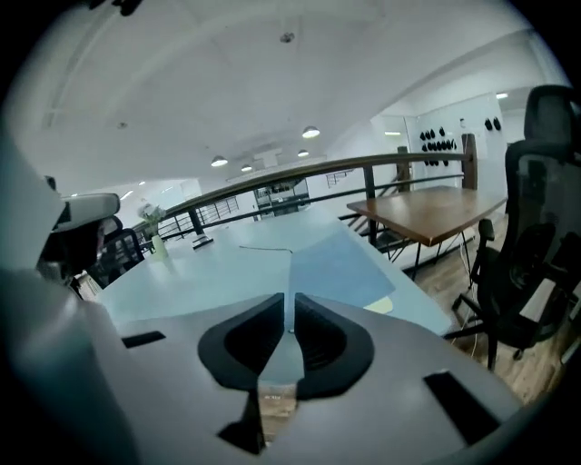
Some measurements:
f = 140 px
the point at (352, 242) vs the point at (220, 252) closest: The point at (352, 242)
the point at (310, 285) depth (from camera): 9.2in
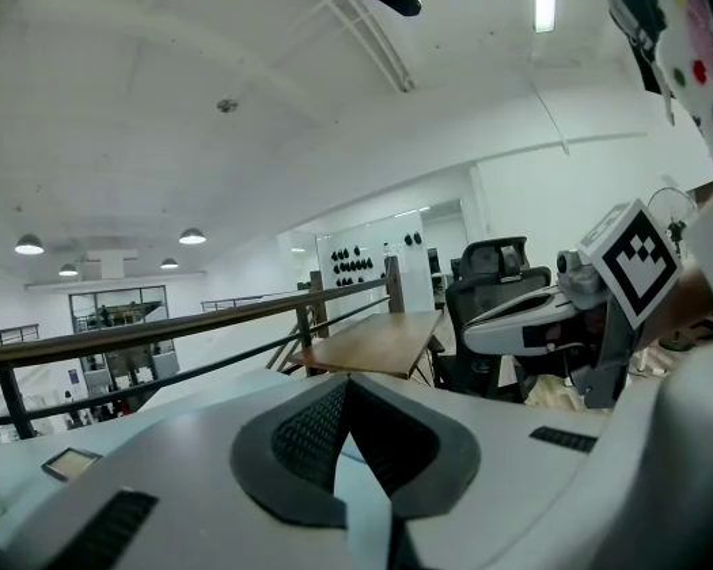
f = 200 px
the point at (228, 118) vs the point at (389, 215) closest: The point at (228, 118)
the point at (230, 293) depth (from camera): 187.8in
